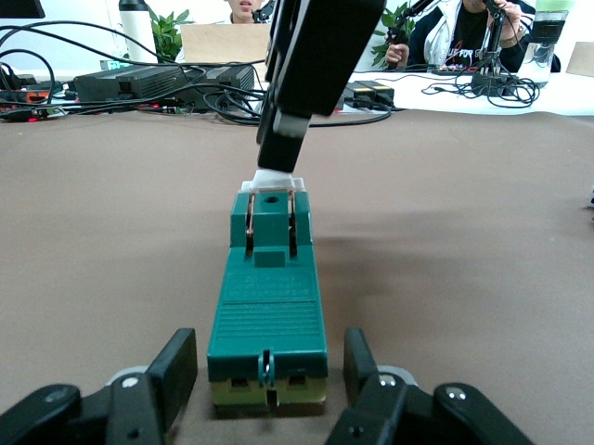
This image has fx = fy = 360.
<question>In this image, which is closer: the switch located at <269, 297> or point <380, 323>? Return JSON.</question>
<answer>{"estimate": "switch located at <269, 297>"}</answer>
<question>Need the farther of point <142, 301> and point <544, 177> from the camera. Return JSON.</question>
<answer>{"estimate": "point <544, 177>"}</answer>
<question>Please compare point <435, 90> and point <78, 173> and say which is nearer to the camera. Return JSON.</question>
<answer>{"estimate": "point <78, 173>"}</answer>
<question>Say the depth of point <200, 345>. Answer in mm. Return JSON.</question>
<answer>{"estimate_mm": 168}</answer>
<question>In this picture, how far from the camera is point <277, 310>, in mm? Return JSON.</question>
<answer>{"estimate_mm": 144}</answer>
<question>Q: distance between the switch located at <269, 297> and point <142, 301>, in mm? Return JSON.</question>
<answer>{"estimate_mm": 86}</answer>
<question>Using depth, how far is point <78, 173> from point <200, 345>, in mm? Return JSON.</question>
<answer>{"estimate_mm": 288}</answer>
